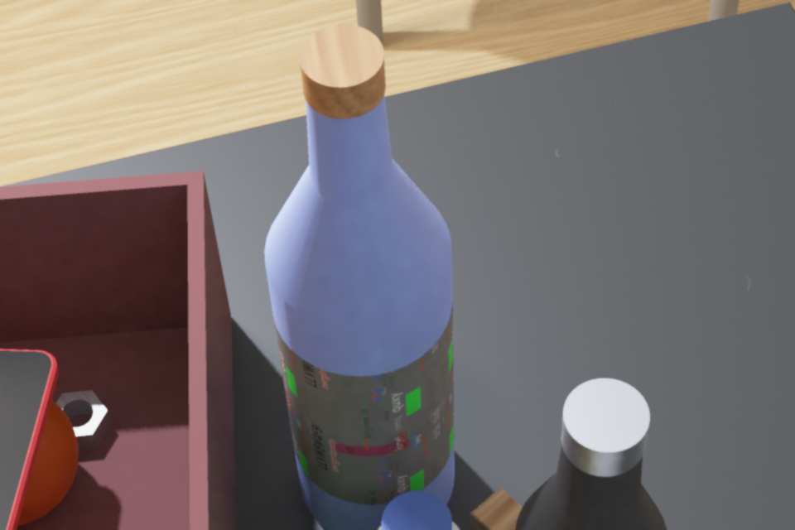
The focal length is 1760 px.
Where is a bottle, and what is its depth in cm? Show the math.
Pixel: (361, 301)
Opposite edges: (268, 278), (451, 275)
Apparent size = sqrt((451 - 268)**2 + (278 - 275)**2) = 183 px
True size ~ 7.4 cm
Depth = focal length * true size / apparent size = 1760 * 7.4 / 183 = 71.2 cm
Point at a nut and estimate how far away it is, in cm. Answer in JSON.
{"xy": [89, 407], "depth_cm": 88.0}
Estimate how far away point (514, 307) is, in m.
0.922
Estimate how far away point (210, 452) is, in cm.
75.3
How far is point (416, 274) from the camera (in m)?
0.692
